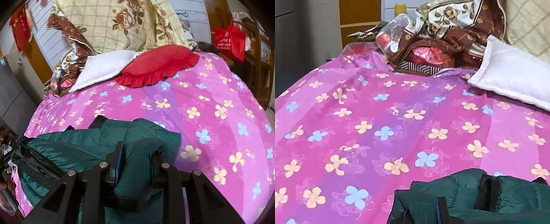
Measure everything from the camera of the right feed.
Q: Check whether the distance from the camera to the bed located at 319,137 is below 0.2 m.
A: Nope
Q: Report the depth difference of pixel 497,44 with respect to the plump white pillow located at 530,79. No need to be exact.
A: That's about 0.20 m.
Q: At what distance from the camera does pixel 318,106 appear? No need to be exact.
A: It's 0.45 m away.
Q: Depth to pixel 455,134, please. No need to be exact.
A: Estimated at 0.37 m.
Q: quick check: pixel 284,155 or pixel 520,184 closer to cam?
A: Pixel 520,184 is the nearer one.
Q: How far off is pixel 476,12 from whoever took this picture? No need to be exact.
A: Approximately 0.70 m.
Q: I need to know: is pixel 382,192 over 0.37 m from the camera?
A: Nope
